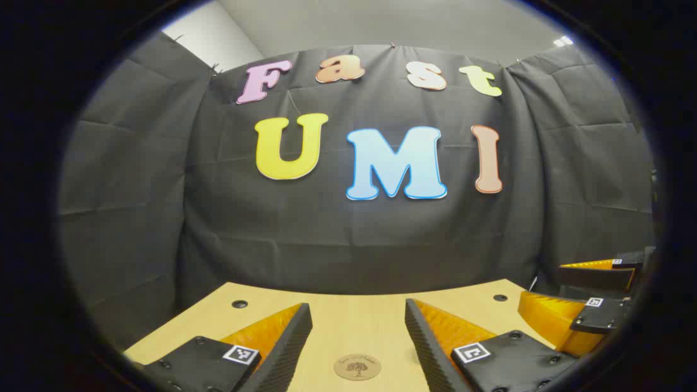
> 100 mm: is the round brown coaster located at column 357, row 367 farther than that from the camera?
Yep.
> Give the depth of the wooden desktop located at column 358, row 315 relative to the camera. Give it in millimetres. Number only.
530
> Tell me the distance between the camera and the spot at column 291, row 262. Give it in millimetres. Number only.
821
